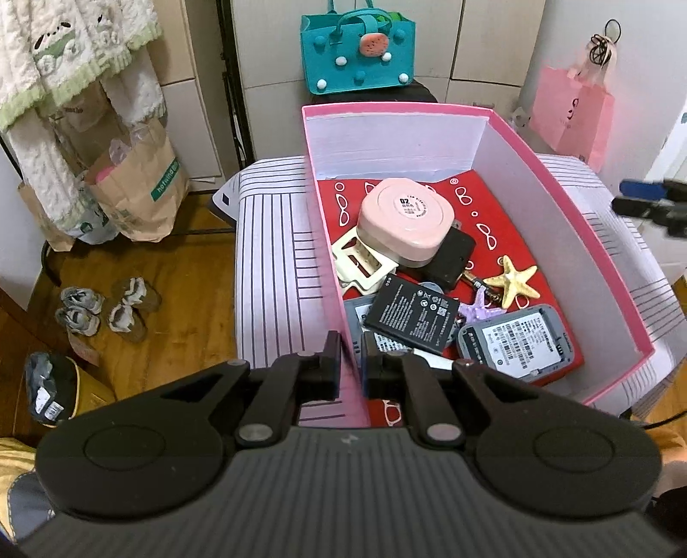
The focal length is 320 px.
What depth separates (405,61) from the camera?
741 millimetres

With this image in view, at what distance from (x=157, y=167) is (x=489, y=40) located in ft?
3.99

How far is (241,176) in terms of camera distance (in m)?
0.37

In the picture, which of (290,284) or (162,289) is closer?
(290,284)

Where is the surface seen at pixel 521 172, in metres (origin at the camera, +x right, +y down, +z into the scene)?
(0.170, -0.090, 0.271)

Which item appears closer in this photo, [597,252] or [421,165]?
[597,252]

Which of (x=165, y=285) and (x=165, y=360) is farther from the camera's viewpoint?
(x=165, y=285)

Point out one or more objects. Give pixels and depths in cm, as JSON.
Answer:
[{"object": "pale pink rounded case", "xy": [406, 221], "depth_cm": 24.8}, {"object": "barcode label", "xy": [518, 341], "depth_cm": 21.9}, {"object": "red patterned cloth", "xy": [501, 223], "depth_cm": 30.3}, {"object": "yellow starfish", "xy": [513, 281], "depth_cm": 25.1}, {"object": "purple starfish", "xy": [481, 311], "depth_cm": 24.4}, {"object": "black phone battery", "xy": [410, 313], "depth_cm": 23.8}]

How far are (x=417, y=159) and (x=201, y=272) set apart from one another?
3.204ft

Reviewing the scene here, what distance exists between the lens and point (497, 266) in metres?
0.28

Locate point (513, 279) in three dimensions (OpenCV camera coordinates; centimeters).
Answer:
(14.4, 1.3, 25.2)

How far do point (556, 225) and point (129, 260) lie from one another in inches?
54.66

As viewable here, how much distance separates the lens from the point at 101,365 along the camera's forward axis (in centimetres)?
83.4

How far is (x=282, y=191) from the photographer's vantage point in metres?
0.35

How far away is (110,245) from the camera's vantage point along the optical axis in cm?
114.5

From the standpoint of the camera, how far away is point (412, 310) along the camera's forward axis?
0.24 meters

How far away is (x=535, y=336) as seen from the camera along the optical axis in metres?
0.22

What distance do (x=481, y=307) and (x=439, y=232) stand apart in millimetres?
73
